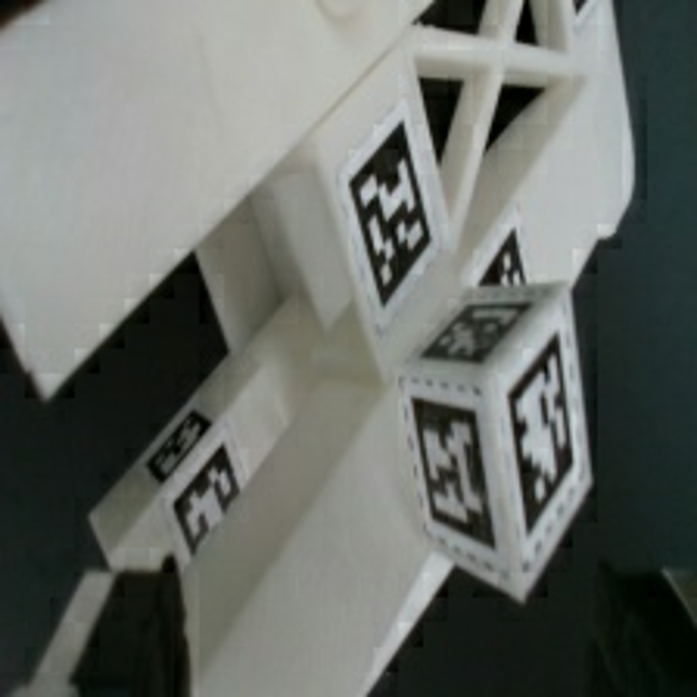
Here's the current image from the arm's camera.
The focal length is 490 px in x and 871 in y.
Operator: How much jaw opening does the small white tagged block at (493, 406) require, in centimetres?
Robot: 3.9
